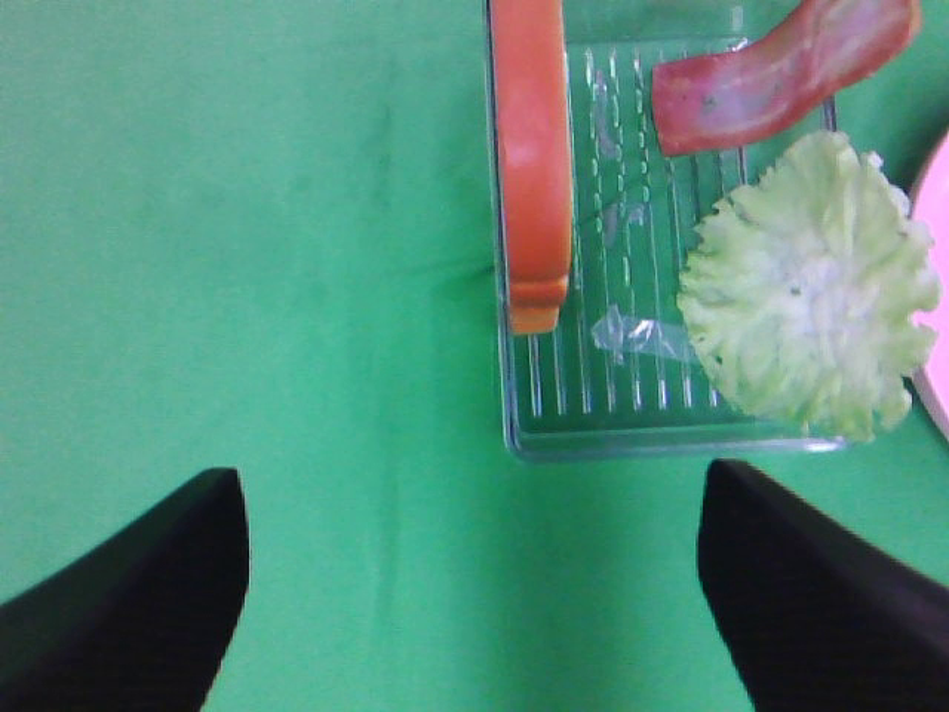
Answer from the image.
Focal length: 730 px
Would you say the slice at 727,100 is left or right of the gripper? Right
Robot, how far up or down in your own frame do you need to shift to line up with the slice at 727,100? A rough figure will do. Up: 2 inches
